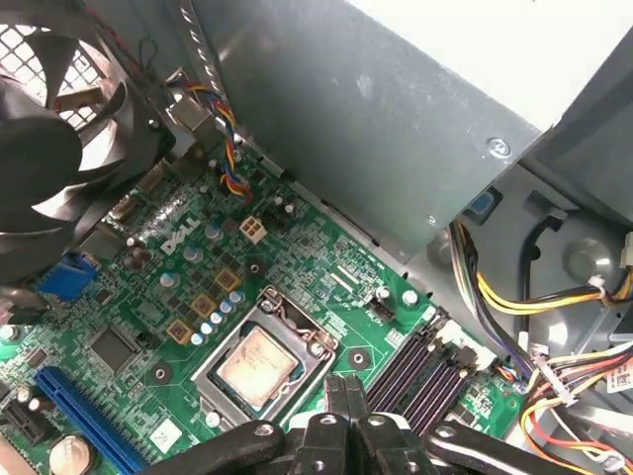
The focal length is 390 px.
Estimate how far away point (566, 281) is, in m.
0.233
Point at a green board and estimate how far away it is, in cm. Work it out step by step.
Pixel: (311, 259)
Opposite edges: (124, 435), (316, 209)
Size in pixels = √((316 - 124)² + (435 - 209)²) = 297 px
Real size ≈ 16.1 cm
Depth = focal length · real size / size in pixels = 390 · 16.1 / 297 = 21.1 cm
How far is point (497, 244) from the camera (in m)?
0.238
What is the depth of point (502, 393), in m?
0.210
